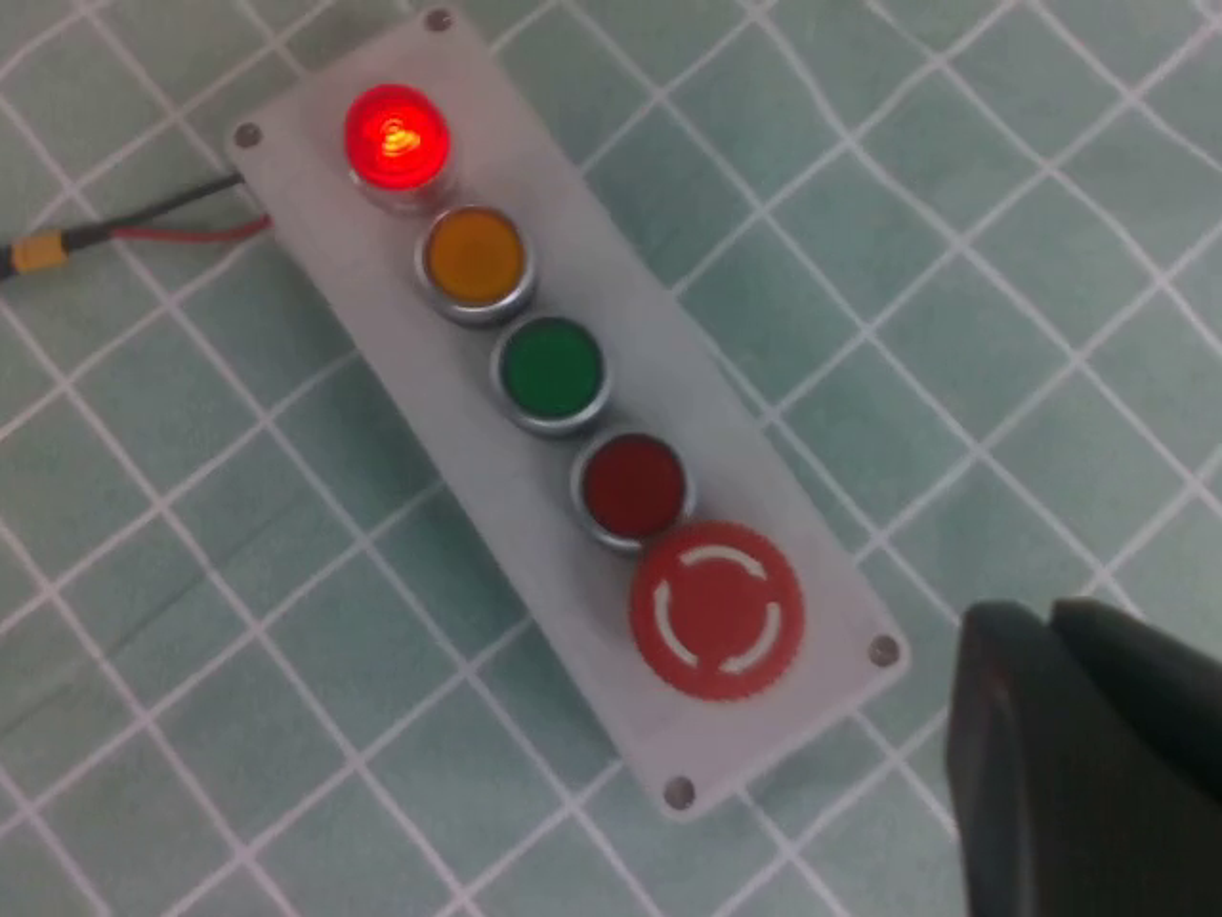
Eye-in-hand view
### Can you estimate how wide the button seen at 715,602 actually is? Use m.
Approximately 0.038 metres.

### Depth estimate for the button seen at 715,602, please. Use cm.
The camera is 25.4 centimetres from the button seen at 715,602.

